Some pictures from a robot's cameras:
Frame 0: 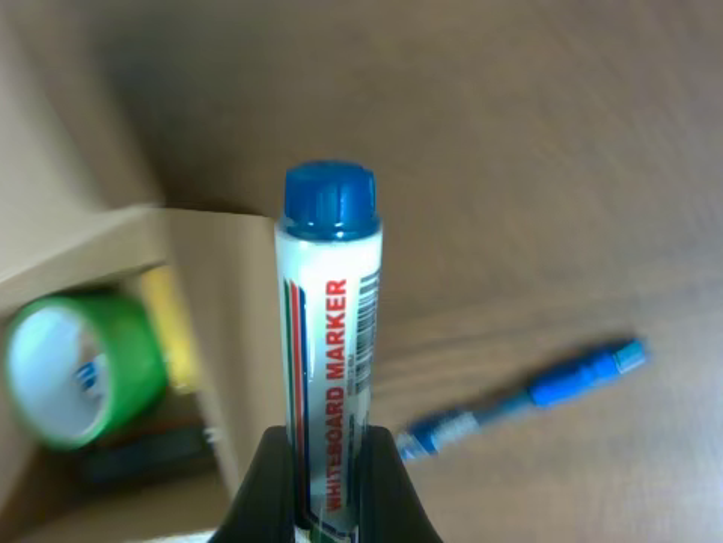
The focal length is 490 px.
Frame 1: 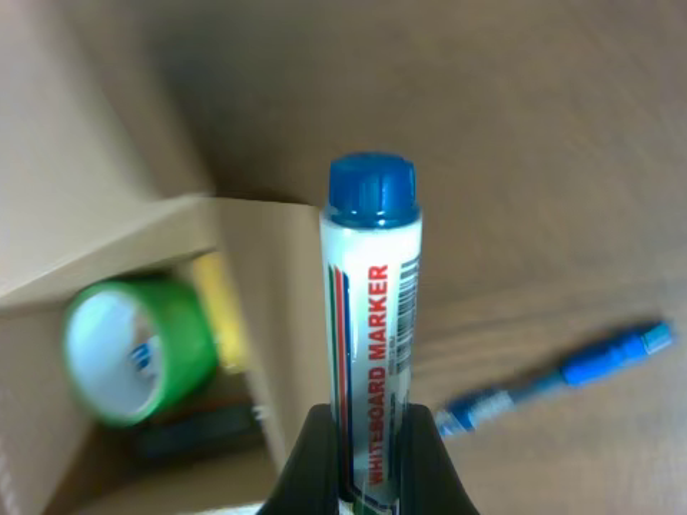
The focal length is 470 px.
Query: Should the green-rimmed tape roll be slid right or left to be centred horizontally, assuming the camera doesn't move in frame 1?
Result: right
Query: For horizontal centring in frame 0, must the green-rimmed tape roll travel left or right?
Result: right
